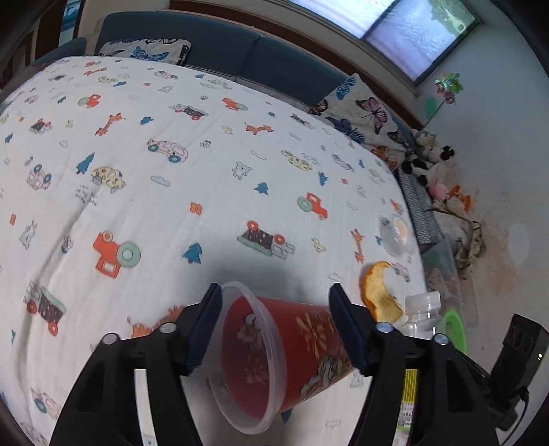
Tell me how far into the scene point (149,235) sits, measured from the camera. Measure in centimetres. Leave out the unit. 15.3
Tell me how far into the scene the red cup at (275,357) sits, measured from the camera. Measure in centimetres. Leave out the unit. 8.2
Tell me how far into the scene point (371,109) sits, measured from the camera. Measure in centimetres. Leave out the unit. 85.9
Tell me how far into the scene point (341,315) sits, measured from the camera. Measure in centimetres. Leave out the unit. 9.2
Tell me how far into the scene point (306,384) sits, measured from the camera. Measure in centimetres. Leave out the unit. 8.8
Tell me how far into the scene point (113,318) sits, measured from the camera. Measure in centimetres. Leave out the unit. 11.1
